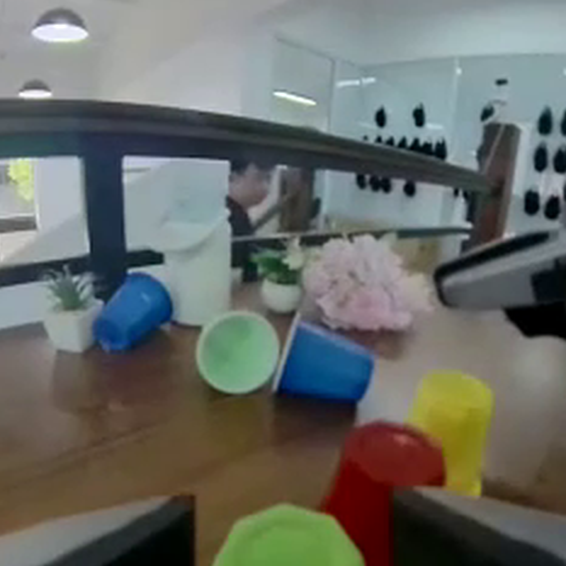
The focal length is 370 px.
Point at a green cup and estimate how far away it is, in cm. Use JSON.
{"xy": [236, 343], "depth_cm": 32.9}
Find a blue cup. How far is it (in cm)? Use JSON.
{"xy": [139, 304], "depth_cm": 39.0}
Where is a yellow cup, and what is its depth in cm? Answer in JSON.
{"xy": [453, 404], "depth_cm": 20.1}
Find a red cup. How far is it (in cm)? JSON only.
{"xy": [382, 457], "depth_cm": 15.7}
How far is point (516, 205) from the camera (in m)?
3.021
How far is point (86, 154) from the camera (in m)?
0.465
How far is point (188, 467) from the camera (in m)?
0.242
